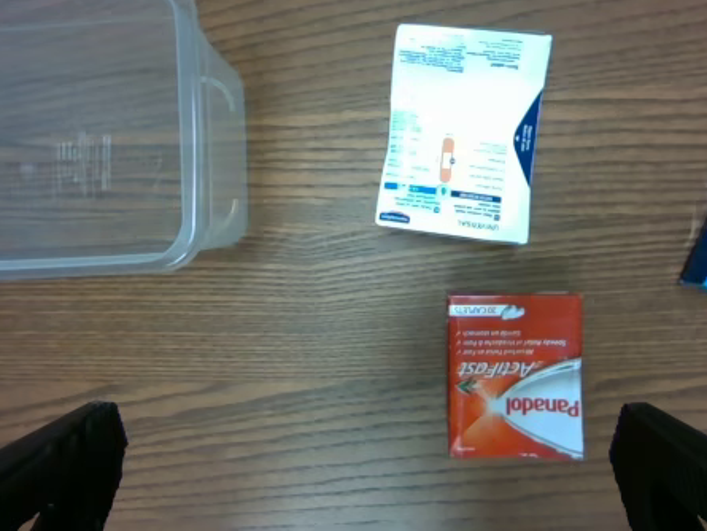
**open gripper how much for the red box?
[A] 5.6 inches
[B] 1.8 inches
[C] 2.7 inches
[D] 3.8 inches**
[C]

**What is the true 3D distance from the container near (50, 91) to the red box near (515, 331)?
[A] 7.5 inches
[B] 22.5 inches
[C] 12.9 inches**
[C]

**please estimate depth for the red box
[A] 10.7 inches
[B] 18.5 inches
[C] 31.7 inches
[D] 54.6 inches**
[A]

